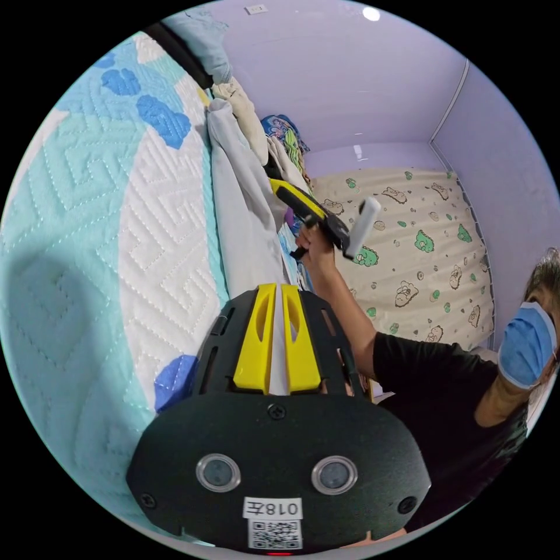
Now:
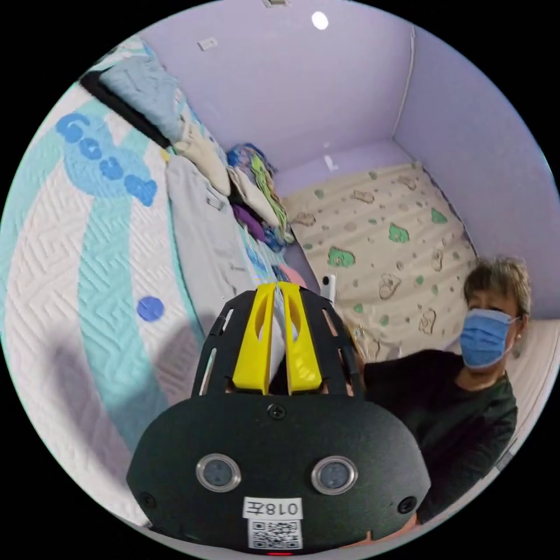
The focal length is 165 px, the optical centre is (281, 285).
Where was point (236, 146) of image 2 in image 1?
[269, 116]
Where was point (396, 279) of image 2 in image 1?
[414, 289]
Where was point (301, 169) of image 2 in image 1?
[334, 153]
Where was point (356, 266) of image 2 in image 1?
[377, 267]
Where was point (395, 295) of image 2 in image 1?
[409, 305]
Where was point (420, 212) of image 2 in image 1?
[449, 224]
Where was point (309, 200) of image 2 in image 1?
[339, 187]
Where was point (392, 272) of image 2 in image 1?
[411, 281]
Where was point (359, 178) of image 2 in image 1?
[393, 175]
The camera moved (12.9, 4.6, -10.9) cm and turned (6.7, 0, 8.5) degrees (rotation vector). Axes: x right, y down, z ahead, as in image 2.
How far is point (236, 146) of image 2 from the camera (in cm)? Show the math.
Match in image 1: (269, 116)
Lens distortion: too large to triangulate
Depth ≈ 117.5 cm
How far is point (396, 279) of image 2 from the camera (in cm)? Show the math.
Match in image 1: (414, 289)
Lens distortion: too large to triangulate
Depth ≈ 127.1 cm
